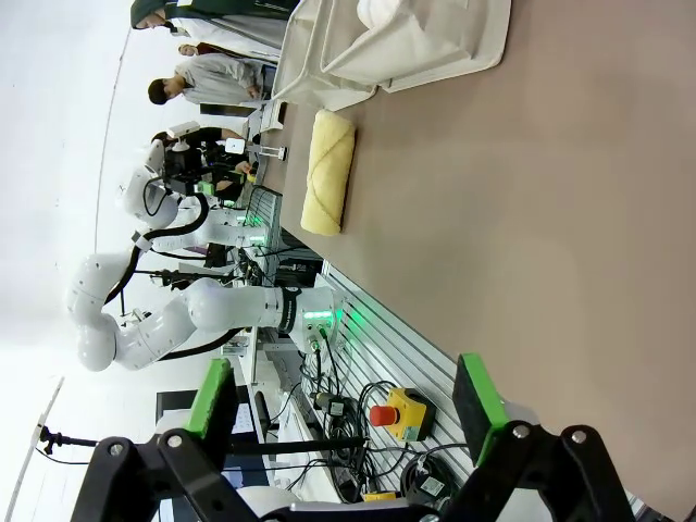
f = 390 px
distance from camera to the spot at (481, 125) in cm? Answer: 39.4 cm.
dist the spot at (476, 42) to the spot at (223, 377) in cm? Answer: 40.5 cm.
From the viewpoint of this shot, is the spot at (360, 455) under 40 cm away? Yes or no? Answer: No.
